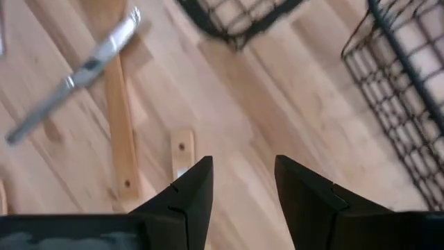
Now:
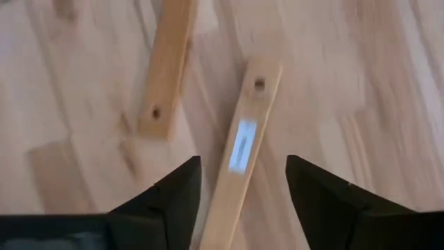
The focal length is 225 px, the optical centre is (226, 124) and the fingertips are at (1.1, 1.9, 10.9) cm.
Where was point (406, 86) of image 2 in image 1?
[276, 116]
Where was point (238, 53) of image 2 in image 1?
[164, 127]
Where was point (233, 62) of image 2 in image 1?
[162, 135]
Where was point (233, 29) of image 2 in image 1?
[156, 114]
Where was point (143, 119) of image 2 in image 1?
[120, 190]
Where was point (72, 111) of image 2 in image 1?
[77, 196]
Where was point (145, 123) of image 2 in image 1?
[122, 191]
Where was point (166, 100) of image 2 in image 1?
[130, 174]
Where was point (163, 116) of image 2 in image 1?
[132, 184]
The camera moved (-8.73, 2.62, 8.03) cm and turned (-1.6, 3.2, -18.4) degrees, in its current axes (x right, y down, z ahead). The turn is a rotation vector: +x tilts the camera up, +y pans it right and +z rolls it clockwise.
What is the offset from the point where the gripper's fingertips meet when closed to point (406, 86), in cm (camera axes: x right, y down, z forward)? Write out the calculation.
In image 1: (276, 116)
Lens distortion: small
Without the rotation = (276, 116) rotated by (1.6, -3.2, 18.4) degrees = (264, 124)
Disparity in x = 264 − 406 = -142 px
Pixels from centre = 264 − 226 = 38 px
Depth = (focal length × move right − pixels from centre × move ahead) ÷ disparity = (225 × (-8.73) − 38 × 8.03) ÷ (-142) = (-1964.25 − 305.14) ÷ (-142) = -2269.39 ÷ (-142) = 16.0 cm
Right of the camera ≈ 13.0 cm
Down from the camera ≈ -2.7 cm
Offset = (right, down, depth) − fingertips = (13.0, -2.7, 16.0) − (1.1, 1.9, 10.9) = (11.9, -4.6, 5.1) cm
Between the fingers? no
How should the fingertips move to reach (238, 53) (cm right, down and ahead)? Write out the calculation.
In image 1: (164, 127)
Lens distortion: small
Without the rotation = (164, 127) rotated by (1.6, -3.2, 18.4) degrees = (154, 99)
Disparity in x = 154 − 238 = -84 px
Pixels from centre = 154 − 226 = -72 px
Depth = (focal length × move right − pixels from centre × move ahead) ÷ disparity = (225 × (-8.73) − (-72) × 8.03) ÷ (-84) = (-1964.25 − (-578.16)) ÷ (-84) = -1386.09 ÷ (-84) = 16.5 cm
Right of the camera = (x − centre x) × depth ÷ focal length = (238 − 226) × 16.5 ÷ 225 = 0.9 cm
Down from the camera = (y − centre y) × depth ÷ focal length = (53 − 124) × 16.5 ÷ 225 = -5.2 cm
Offset = (right, down, depth) − fingertips = (0.9, -5.2, 16.5) − (1.1, 1.9, 10.9) = (-0.2, -7.1, 5.6) cm
Between the fingers? no
